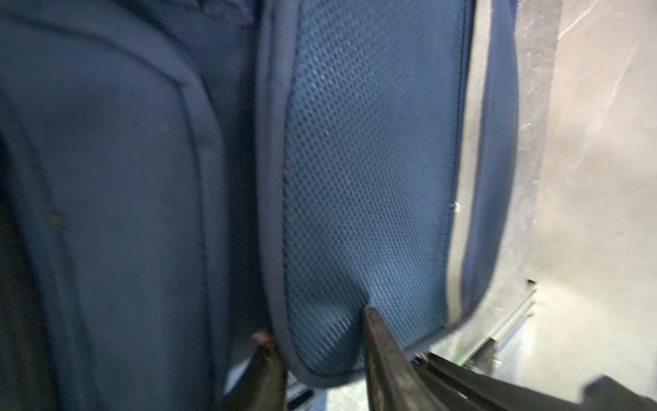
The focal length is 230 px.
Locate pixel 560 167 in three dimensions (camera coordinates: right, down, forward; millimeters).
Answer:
(476, -56, 468)

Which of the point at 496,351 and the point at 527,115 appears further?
the point at 496,351

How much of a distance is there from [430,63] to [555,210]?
1.947 ft

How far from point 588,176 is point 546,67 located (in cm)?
21.6

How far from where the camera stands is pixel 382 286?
106 mm

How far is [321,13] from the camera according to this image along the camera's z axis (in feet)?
0.207

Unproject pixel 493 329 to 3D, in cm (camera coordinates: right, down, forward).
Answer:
(30.6, 22.8, 42.4)

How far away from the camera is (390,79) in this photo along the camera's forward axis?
0.271ft

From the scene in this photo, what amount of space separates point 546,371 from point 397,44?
81.5 centimetres

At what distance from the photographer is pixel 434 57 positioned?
0.313 feet

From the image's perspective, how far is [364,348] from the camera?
7.6cm

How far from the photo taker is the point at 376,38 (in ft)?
0.247

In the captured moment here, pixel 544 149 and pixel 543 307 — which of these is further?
pixel 543 307

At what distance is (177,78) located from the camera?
0.199ft

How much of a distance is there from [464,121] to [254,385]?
133 millimetres

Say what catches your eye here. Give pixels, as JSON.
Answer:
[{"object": "blue mesh panel", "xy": [366, 160]}]

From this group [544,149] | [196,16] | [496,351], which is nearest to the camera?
[196,16]

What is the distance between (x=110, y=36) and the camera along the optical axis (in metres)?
0.054
